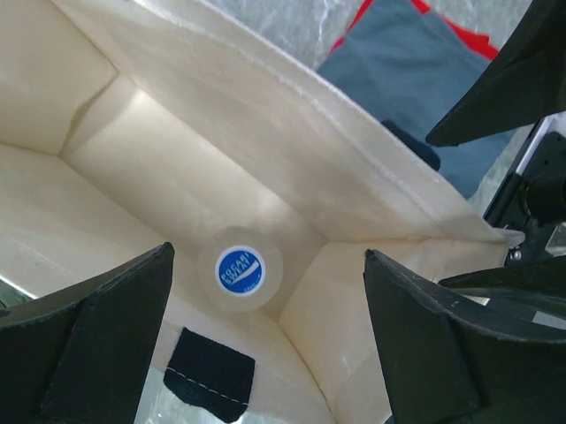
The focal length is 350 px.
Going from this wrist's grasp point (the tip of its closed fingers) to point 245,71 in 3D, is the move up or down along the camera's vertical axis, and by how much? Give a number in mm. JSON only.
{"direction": "up", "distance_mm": 109}

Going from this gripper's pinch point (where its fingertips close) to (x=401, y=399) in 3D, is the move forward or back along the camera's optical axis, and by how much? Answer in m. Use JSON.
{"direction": "back", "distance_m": 0.049}

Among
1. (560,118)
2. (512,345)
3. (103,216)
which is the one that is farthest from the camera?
(560,118)

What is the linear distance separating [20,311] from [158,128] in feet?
1.181

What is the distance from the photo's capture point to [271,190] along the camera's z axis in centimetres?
41.3

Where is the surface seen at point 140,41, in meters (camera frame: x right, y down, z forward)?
(-0.110, -0.134, 0.267)

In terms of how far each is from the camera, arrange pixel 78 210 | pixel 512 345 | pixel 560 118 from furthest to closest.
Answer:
pixel 560 118 → pixel 78 210 → pixel 512 345

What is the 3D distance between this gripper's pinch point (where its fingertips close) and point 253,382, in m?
0.059

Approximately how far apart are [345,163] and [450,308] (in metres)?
0.151

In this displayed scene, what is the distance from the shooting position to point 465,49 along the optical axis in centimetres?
42.0

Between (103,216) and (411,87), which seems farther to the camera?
(411,87)

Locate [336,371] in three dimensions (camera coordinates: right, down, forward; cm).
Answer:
(3.2, 9.3, 20.3)

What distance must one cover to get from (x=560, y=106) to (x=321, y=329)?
199 millimetres

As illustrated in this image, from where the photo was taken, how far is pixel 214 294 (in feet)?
0.650

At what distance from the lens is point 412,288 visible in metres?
0.098

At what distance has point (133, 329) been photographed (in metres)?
0.111

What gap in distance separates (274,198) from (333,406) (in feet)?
0.864

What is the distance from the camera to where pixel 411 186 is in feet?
0.636

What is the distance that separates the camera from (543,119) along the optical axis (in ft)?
1.533

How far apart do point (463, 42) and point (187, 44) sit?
0.360 m

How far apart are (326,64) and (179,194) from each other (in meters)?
0.224

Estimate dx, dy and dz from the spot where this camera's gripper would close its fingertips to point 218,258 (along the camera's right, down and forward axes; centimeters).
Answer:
(-3.0, 0.8, 5.0)

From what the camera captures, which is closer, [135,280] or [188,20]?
[135,280]

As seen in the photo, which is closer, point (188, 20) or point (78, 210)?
point (188, 20)

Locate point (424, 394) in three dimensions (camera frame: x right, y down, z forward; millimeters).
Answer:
(35, 45, 85)

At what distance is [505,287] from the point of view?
0.142 m

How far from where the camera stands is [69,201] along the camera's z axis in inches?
11.32
